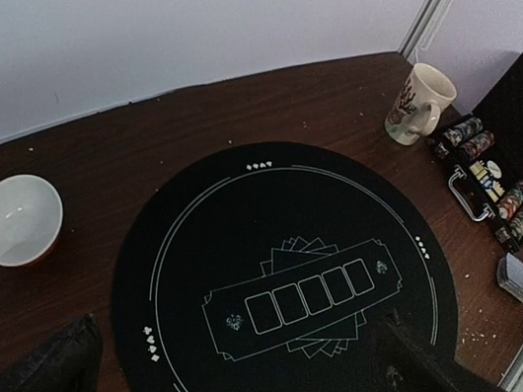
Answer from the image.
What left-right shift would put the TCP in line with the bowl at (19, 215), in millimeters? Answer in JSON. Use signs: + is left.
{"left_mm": 274}
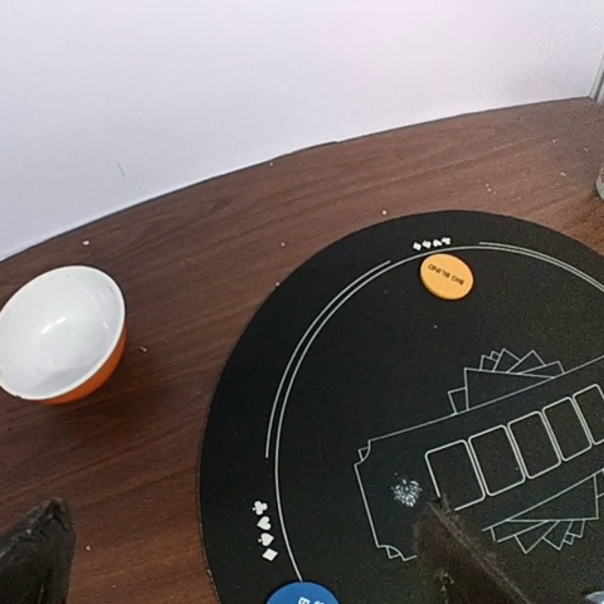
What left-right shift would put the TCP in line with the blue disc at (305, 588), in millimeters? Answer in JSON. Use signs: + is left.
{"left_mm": -38}
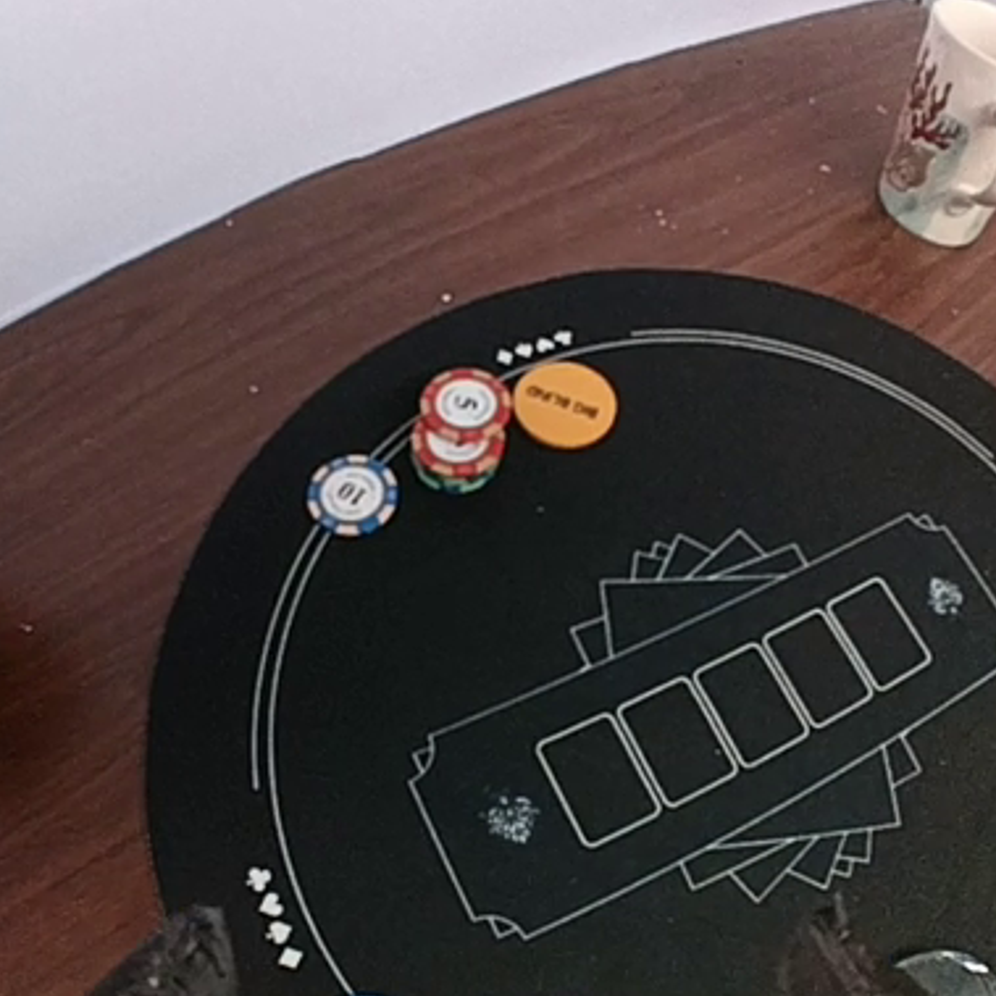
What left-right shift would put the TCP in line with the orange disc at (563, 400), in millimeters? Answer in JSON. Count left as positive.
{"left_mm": -25}
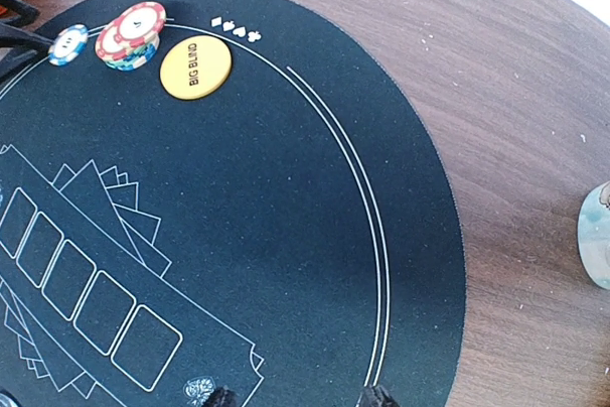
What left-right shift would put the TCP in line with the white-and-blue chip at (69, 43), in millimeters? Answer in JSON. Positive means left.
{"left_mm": 187}
